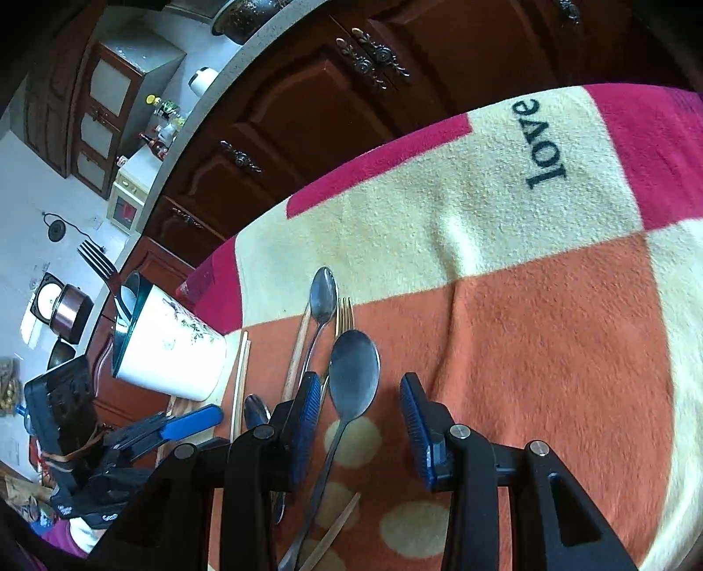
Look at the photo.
> What depth does the camera see the spot at pixel (503, 345) at? No need to be exact.
11 centimeters
> For this image, determine the depth of the spot at pixel (201, 293). No need to be exact.
35 centimeters
> camera to the spot at pixel (309, 426) distance pls
No need to be exact.
9 centimeters
> closest to cam between the spot at pixel (470, 284) and the spot at pixel (416, 112)?
The spot at pixel (470, 284)
> Distance from the spot at pixel (416, 112) to the spot at pixel (246, 422)? No need to be exact.
60 centimeters
> How far apart, point to point, are the spot at pixel (201, 293) and the spot at pixel (263, 359)? No need to be exact.
20 centimeters
> distance the spot at pixel (309, 426) and the spot at pixel (503, 345)
No need to be exact.
9 centimeters
> Of the two, the spot at pixel (246, 422) and the spot at pixel (263, 359), which is closest to the camera?
The spot at pixel (246, 422)
